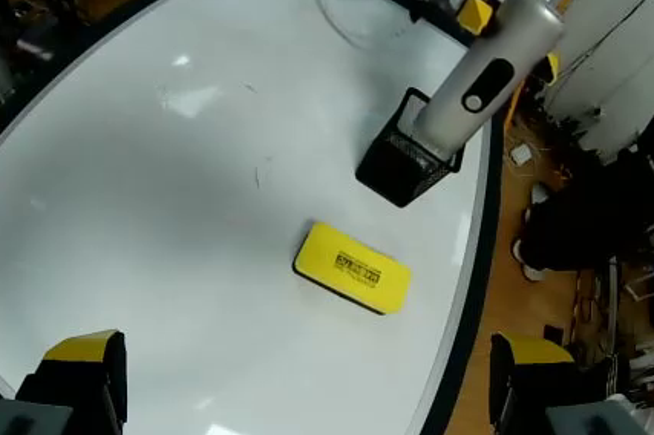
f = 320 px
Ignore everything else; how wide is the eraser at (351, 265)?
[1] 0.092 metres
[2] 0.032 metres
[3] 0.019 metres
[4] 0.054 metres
4
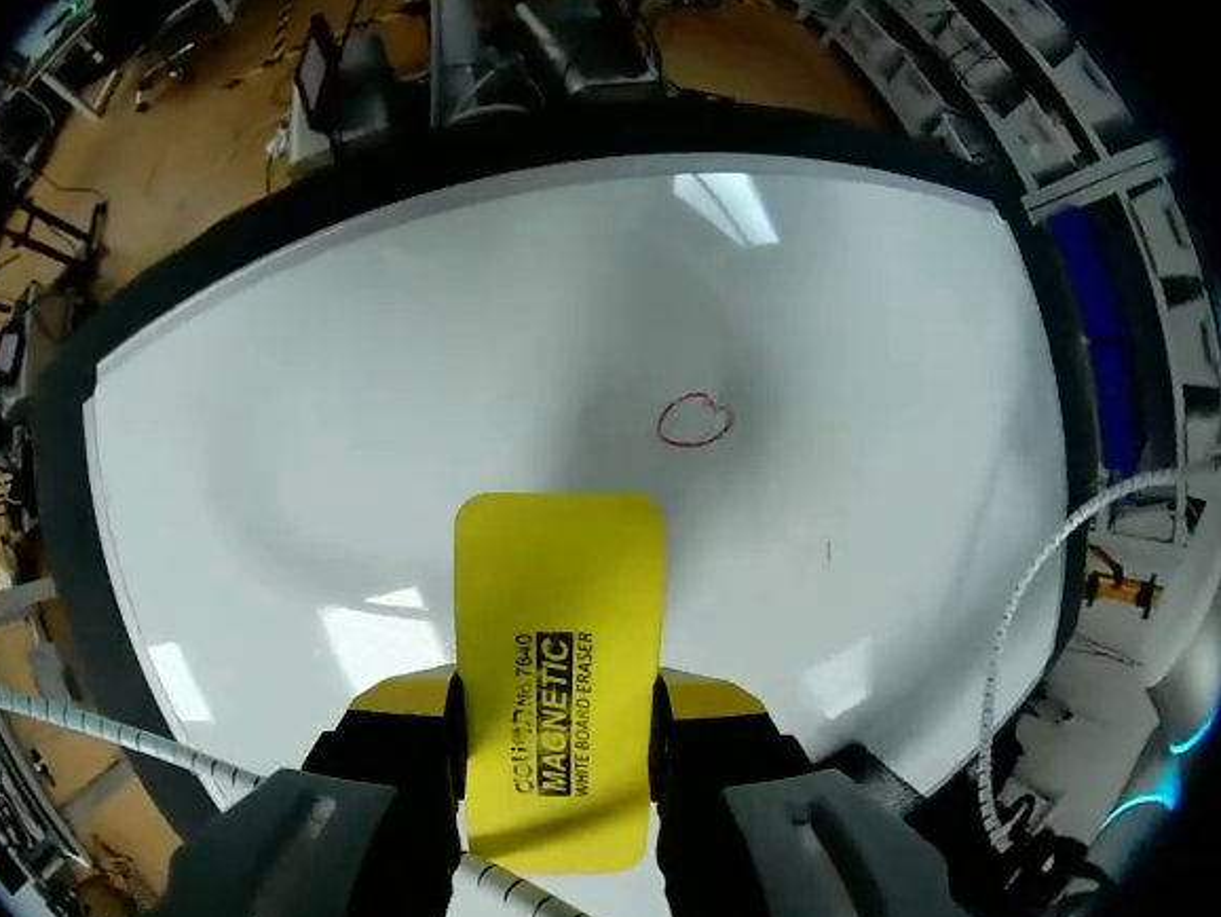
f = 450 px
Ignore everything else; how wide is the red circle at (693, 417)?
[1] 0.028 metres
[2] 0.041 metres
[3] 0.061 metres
1
